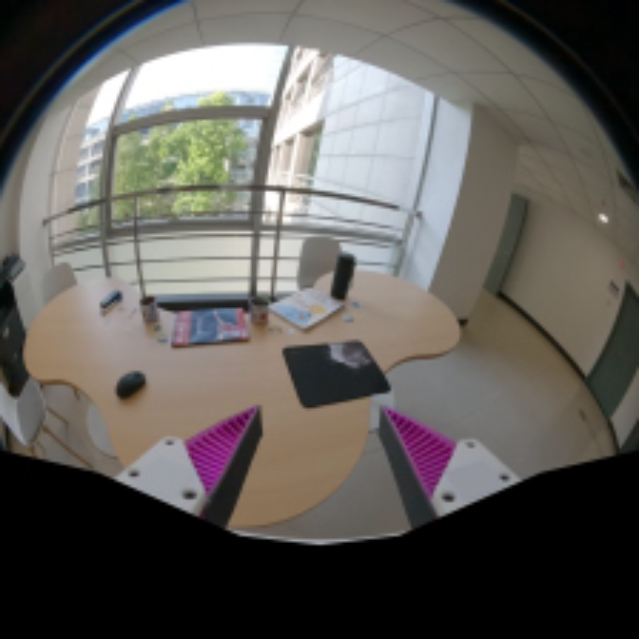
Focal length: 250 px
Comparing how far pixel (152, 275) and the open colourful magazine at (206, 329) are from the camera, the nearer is the open colourful magazine at (206, 329).
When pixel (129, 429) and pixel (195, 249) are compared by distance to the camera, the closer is pixel (129, 429).
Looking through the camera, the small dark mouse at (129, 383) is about 52 centimeters away.
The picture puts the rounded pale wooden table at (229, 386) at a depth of 65 centimeters.
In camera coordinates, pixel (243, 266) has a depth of 219 centimeters.
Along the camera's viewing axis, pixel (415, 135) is 204 centimeters out.
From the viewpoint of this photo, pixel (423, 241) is 227 centimeters away.
